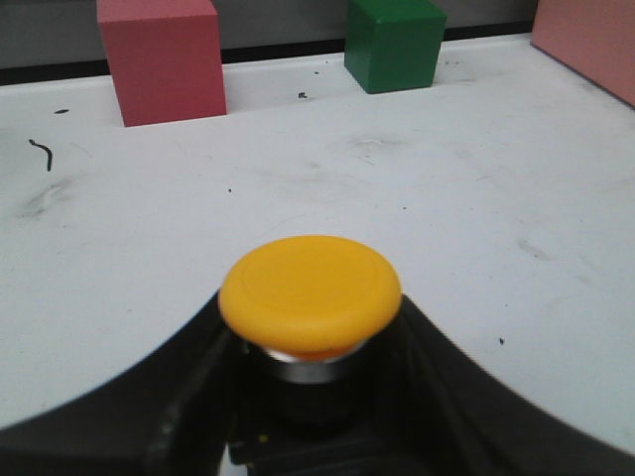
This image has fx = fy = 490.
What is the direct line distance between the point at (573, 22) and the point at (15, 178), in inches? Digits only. 14.9
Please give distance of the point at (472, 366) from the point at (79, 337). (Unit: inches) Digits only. 5.9
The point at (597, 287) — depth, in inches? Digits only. 8.3
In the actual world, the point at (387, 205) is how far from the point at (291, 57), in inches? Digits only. 7.3
